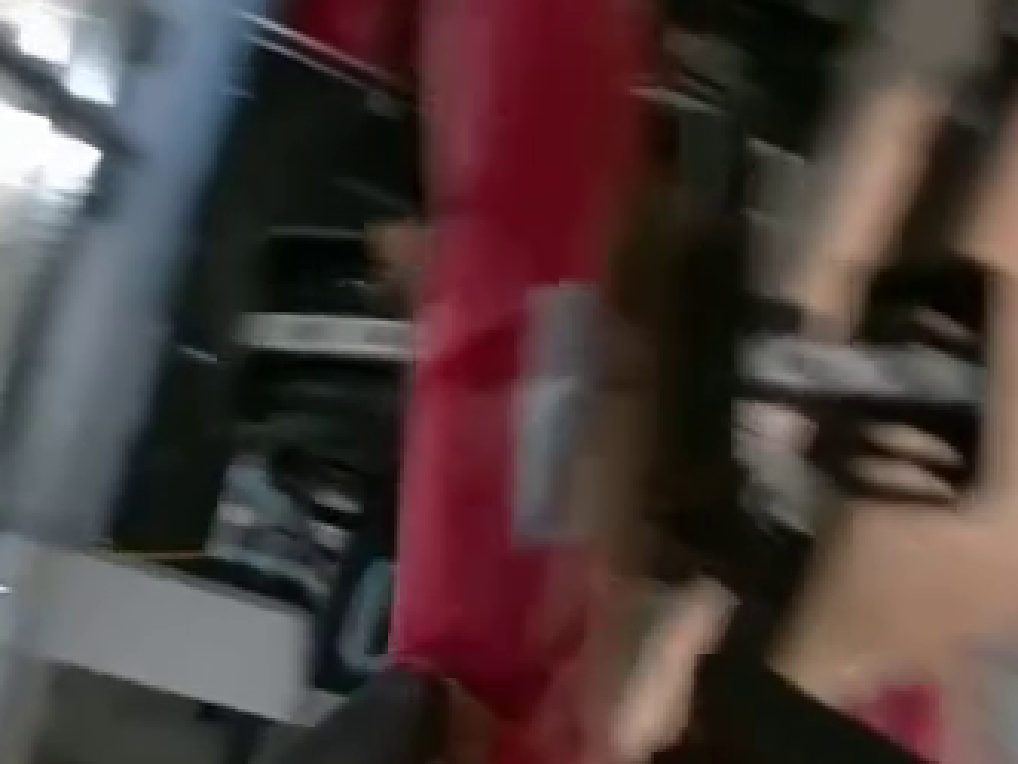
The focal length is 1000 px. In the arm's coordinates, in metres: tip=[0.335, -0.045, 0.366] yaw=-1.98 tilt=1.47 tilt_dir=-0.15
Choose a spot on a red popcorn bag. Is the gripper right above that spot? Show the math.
Red popcorn bag: at (533, 105)
Spot straight below the gripper: (560, 697)
Offset right in the image ≈ 0.048 m (as if seen from straight overhead; perspective puts the point's pixel left of the landing spot)
Offset up in the image ≈ 0.038 m
Image right, in the arm's axes = (cos(yaw), sin(yaw)) = (cos(-1.98), sin(-1.98)) = (-0.398, -0.917)
Image up, in the arm's axes = (-sin(yaw), cos(yaw)) = (0.917, -0.398)
Move = offset right × image right + offset up × image up = 0.048 × (-0.398, -0.917) + 0.038 × (0.917, -0.398) = (0.016, -0.059) m
Goal = tip + move = (0.335, -0.045) + (0.016, -0.059) = (0.351, -0.104) m
Length of the move = √(0.016² + (-0.059)²) = 0.061 m
Lined up (within 0.02 m)? 0.061 ≥ 0.02, so no
